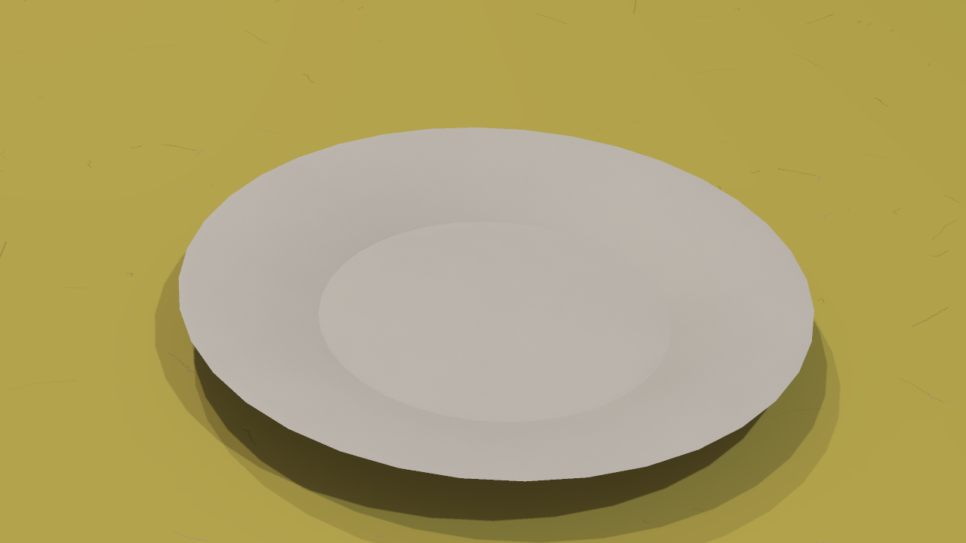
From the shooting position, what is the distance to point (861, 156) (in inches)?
23.69

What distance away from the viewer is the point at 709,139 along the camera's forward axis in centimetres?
60.6

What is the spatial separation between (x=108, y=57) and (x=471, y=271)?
0.184 meters

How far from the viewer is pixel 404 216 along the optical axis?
0.544 m

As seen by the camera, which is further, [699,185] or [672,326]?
[699,185]

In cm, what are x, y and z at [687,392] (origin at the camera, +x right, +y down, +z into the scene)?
(5.2, 3.1, 46.9)

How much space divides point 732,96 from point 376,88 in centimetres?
12.3

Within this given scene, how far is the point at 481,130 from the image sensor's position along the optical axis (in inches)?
22.48

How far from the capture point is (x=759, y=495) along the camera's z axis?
1.486 ft

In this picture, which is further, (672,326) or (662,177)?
(662,177)

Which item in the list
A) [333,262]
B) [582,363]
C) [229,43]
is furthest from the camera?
[229,43]

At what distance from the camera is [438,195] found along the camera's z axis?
1.807 feet

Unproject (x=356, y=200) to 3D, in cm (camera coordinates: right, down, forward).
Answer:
(-3.8, -2.1, 54.2)

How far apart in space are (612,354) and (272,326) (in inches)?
3.60

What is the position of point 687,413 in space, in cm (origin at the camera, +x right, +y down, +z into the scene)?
(5.1, 3.6, 45.9)

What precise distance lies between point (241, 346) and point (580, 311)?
9.8cm

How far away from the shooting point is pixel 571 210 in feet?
1.800

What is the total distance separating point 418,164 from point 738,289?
4.32 inches

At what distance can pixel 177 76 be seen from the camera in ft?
2.052

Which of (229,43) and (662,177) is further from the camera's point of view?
(229,43)

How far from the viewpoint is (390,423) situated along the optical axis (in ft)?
1.482

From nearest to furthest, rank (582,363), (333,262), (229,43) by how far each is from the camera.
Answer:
(582,363)
(333,262)
(229,43)

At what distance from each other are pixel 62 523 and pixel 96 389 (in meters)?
0.053
